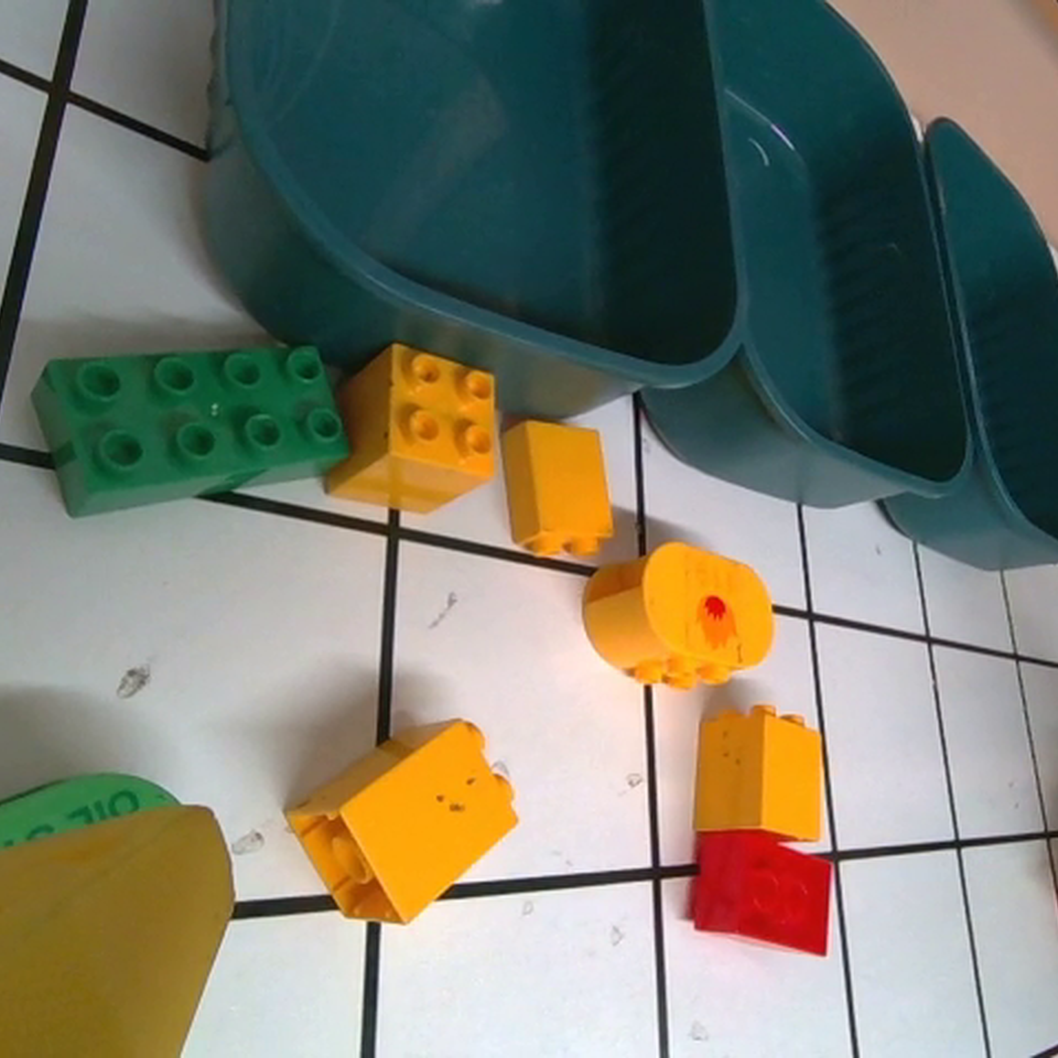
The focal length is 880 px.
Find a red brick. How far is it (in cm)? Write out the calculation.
Pixel: (761, 893)
Endpoints: (752, 940), (774, 836)
Span in pixels = sqrt((774 - 752)**2 + (940 - 836)**2) = 106 px
Actual span ~ 3.4 cm
Depth = focal length * actual span / span in pixels = 880 * 3.4 / 106 = 28.2 cm
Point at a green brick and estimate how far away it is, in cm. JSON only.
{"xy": [186, 426], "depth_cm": 20.0}
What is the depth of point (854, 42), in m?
0.425
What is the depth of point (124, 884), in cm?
7.6
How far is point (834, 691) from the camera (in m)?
0.383
